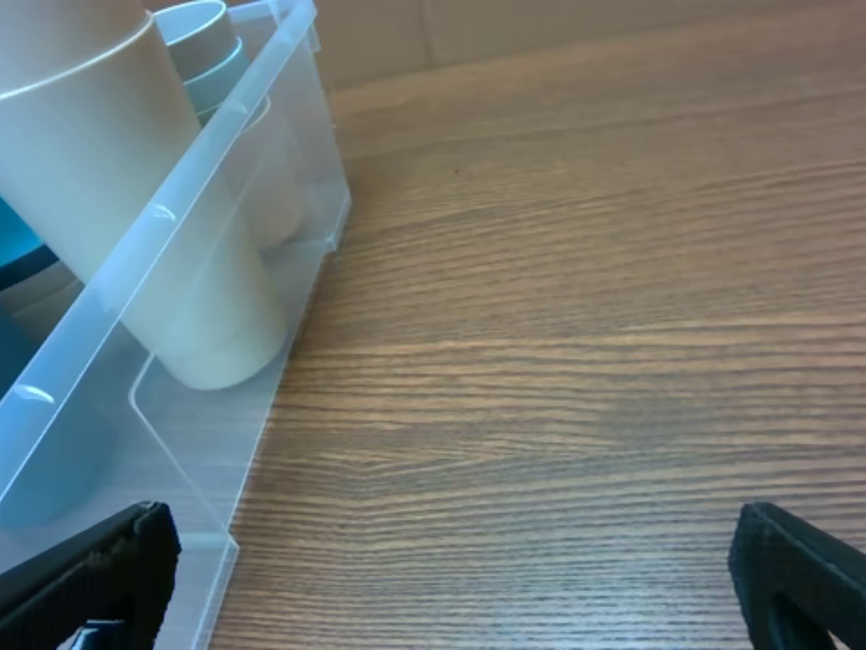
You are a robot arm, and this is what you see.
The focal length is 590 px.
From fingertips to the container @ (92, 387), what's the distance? Looks like 5.3 in.
